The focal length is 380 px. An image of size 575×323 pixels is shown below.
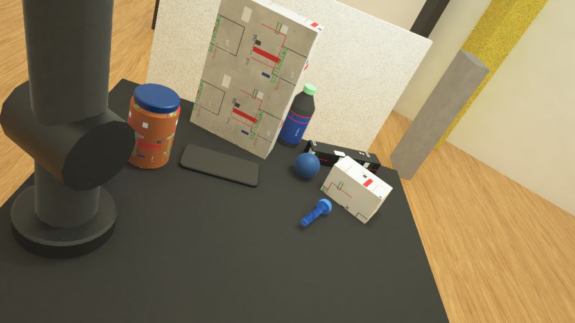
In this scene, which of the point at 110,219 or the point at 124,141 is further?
the point at 110,219

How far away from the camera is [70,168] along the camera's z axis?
1.384ft

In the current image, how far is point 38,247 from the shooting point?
0.493 m

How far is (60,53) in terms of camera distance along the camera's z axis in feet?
1.193

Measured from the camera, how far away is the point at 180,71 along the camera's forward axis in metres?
1.181

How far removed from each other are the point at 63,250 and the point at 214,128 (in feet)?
1.404

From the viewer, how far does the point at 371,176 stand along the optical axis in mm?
824

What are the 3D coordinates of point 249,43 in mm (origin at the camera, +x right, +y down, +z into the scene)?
(-74, -231, 742)

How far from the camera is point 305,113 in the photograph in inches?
34.74

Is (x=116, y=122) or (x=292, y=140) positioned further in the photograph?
(x=292, y=140)

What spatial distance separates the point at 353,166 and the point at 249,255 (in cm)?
31.7

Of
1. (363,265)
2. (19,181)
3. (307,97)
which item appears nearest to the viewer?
(363,265)

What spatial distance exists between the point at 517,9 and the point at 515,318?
6.098ft

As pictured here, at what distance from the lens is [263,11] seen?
27.72 inches

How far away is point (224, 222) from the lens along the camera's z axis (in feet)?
2.202

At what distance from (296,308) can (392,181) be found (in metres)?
0.514

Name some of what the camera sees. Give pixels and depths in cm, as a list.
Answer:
- ball (307, 165): 82.6 cm
- bolt (319, 209): 75.9 cm
- box (338, 153): 92.4 cm

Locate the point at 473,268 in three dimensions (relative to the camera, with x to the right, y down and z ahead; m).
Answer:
(0.987, 0.567, 2.023)
